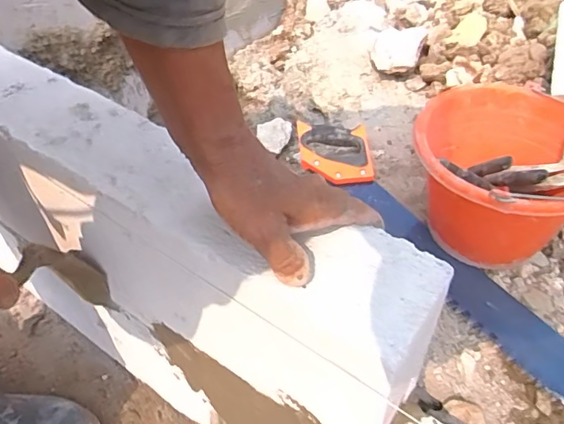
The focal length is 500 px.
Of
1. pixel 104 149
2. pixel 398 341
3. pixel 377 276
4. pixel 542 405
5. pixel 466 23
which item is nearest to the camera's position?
pixel 398 341

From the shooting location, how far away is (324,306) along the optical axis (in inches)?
13.28

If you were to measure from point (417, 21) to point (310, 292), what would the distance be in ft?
2.93

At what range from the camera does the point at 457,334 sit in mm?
598

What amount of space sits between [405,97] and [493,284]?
430 millimetres

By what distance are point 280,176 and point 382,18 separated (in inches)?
34.07

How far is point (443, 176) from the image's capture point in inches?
21.17

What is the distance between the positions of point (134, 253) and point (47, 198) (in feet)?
0.40

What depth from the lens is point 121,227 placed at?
1.438ft

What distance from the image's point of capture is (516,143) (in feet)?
2.22

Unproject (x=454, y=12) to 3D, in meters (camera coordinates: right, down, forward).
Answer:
(0.369, -0.427, 1.047)

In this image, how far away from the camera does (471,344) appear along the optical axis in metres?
0.59

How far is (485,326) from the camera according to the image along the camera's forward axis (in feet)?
1.90

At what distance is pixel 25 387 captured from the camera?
728 mm

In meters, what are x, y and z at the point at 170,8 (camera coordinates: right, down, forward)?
(-0.057, -0.105, 0.263)

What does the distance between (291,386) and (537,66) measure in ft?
2.20

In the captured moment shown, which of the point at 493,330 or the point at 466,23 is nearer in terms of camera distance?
the point at 493,330

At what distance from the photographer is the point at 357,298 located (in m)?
0.34

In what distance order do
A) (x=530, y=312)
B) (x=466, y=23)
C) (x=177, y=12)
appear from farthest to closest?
(x=466, y=23)
(x=530, y=312)
(x=177, y=12)

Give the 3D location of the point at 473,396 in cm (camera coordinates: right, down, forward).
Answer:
(21.8, 21.0, 55.5)

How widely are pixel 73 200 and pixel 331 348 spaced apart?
279 mm

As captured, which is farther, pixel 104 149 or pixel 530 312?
pixel 530 312

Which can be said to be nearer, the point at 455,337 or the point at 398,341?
the point at 398,341
